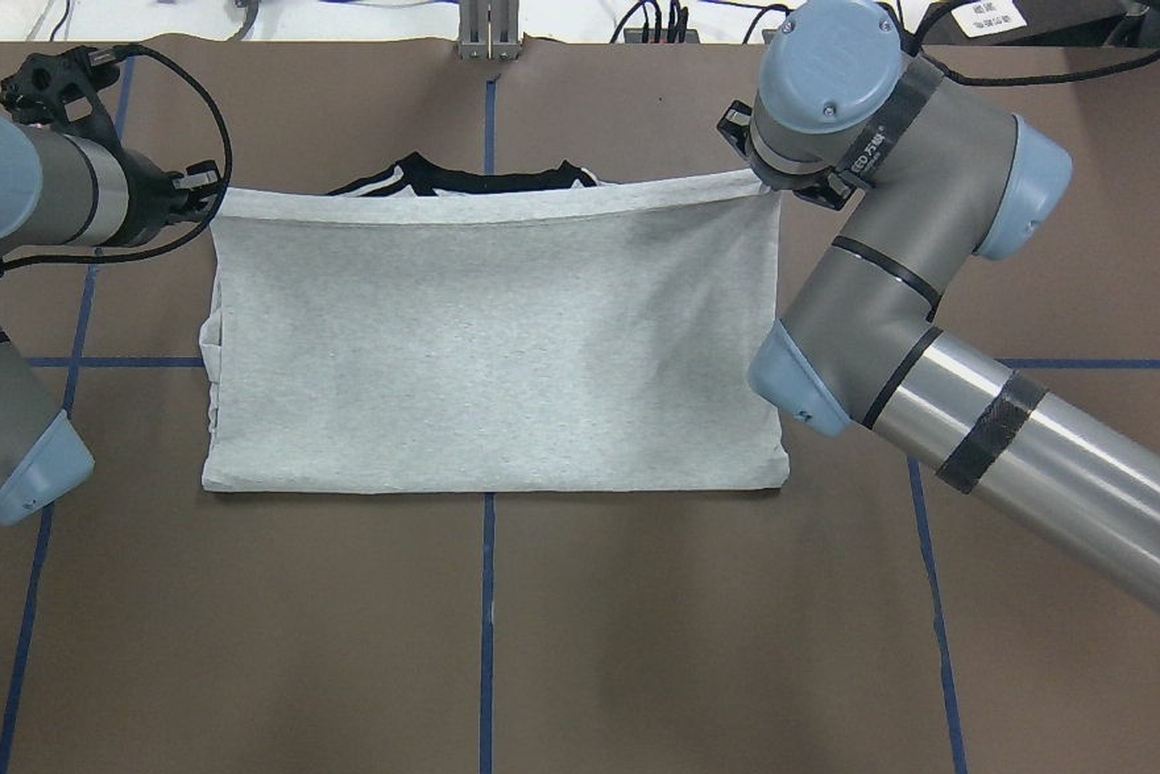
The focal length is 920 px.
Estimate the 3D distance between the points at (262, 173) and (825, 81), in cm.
63.5
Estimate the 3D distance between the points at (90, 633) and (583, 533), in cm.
43.9
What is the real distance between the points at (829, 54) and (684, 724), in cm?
52.2
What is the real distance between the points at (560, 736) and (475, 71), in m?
0.72
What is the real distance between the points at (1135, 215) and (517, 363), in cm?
67.9
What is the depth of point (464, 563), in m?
0.83
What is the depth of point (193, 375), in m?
0.89
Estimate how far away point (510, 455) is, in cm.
85.1
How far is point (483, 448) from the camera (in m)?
0.85
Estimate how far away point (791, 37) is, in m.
0.54
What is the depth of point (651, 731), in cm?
78.0
